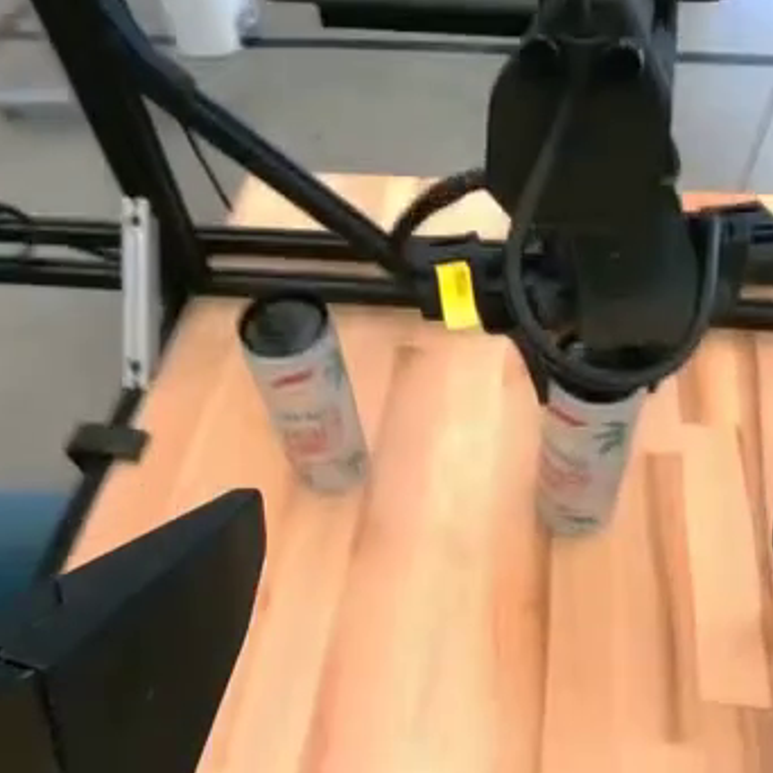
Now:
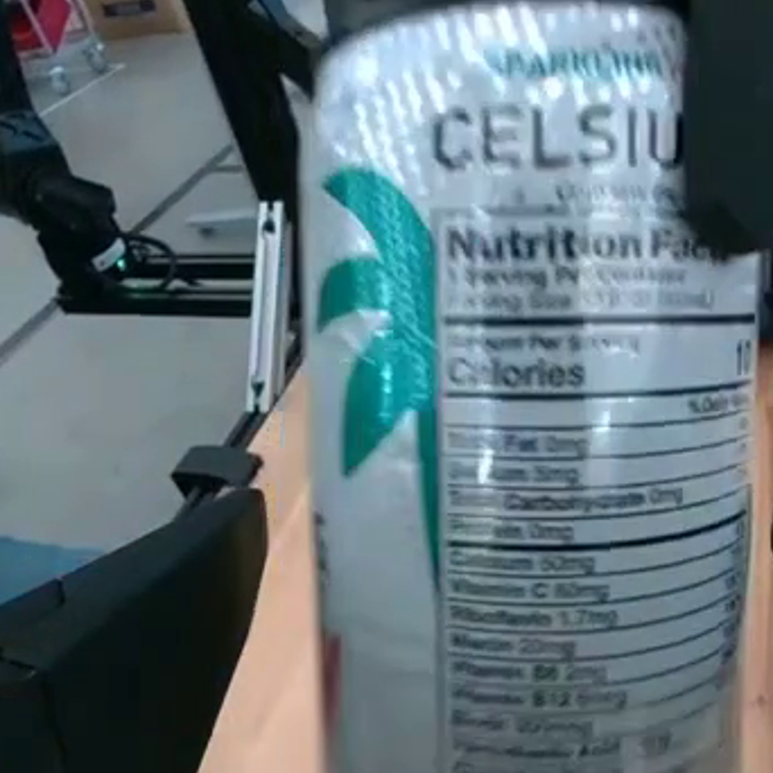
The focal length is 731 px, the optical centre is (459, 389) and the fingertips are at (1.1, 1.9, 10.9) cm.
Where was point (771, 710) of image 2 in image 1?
[540, 615]
